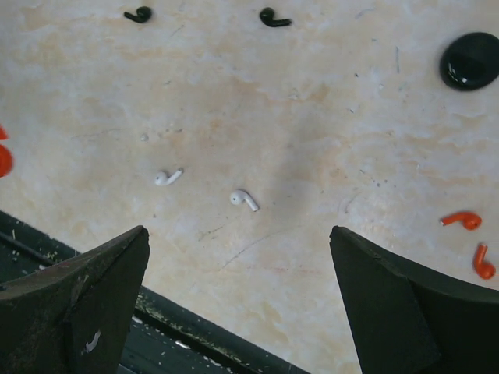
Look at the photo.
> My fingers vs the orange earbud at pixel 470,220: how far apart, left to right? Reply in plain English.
Roughly 21 centimetres to the right for the orange earbud at pixel 470,220.
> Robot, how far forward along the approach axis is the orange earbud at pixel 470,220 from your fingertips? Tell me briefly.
8 centimetres along the approach axis.
